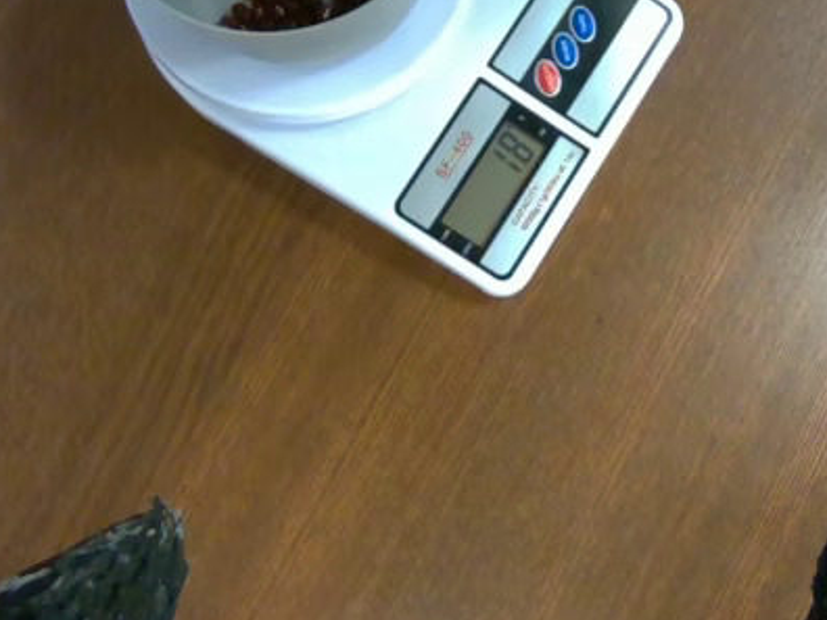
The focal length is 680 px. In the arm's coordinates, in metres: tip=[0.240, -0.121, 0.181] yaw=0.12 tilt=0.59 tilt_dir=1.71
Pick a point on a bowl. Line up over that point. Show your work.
Bowl: at (372, 24)
Where the gripper would land: (512, 460)
Gap right in the picture: about -0.049 m
Gap up in the picture: about 0.154 m
Picture right, in the arm's axes = (cos(yaw), sin(yaw)) = (cos(0.12), sin(0.12)) = (0.993, 0.120)
Picture up, in the arm's axes = (-sin(yaw), cos(yaw)) = (-0.120, 0.993)
Move = gap right * picture right + gap up * picture up = -0.049 * (0.993, 0.120) + 0.154 * (-0.120, 0.993) = (-0.067, 0.147) m
New position = tip + move = (0.240, -0.121) + (-0.067, 0.147) = (0.173, 0.026) m
Length of the move = sqrt((-0.067)^2 + 0.147^2) = 0.162 m
Already lined up (within 0.02 m)? 0.162 >= 0.02, so no
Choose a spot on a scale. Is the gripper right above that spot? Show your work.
Scale: at (456, 149)
Where the gripper would land: (512, 460)
Gap right in the picture: about -0.024 m
Gap up in the picture: about 0.128 m
Picture right, in the arm's axes = (cos(yaw), sin(yaw)) = (cos(0.12), sin(0.12)) = (0.993, 0.120)
Picture up, in the arm's axes = (-sin(yaw), cos(yaw)) = (-0.120, 0.993)
Move = gap right * picture right + gap up * picture up = -0.024 * (0.993, 0.120) + 0.128 * (-0.120, 0.993) = (-0.039, 0.124) m
New position = tip + move = (0.240, -0.121) + (-0.039, 0.124) = (0.201, 0.003) m
Length of the move = sqrt((-0.039)^2 + 0.124^2) = 0.130 m
Lined up (within 0.02 m)? 0.130 >= 0.02, so no
